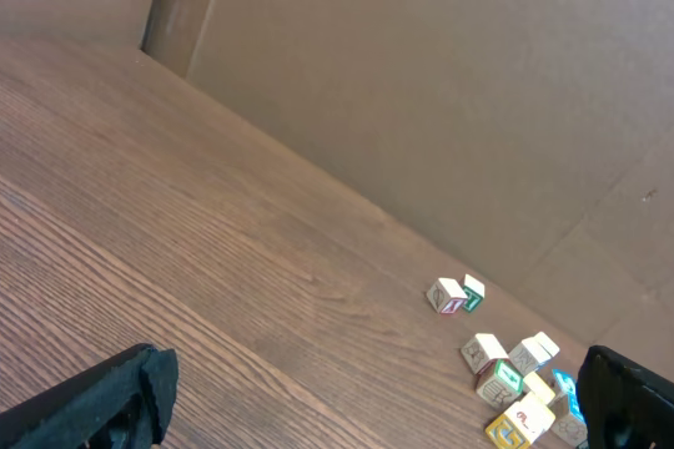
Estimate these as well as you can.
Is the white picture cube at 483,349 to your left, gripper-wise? No.
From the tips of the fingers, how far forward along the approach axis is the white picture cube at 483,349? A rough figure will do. About 0.24 m.
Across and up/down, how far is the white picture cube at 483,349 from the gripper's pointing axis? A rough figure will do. 0.12 m to the right, 0.22 m down.
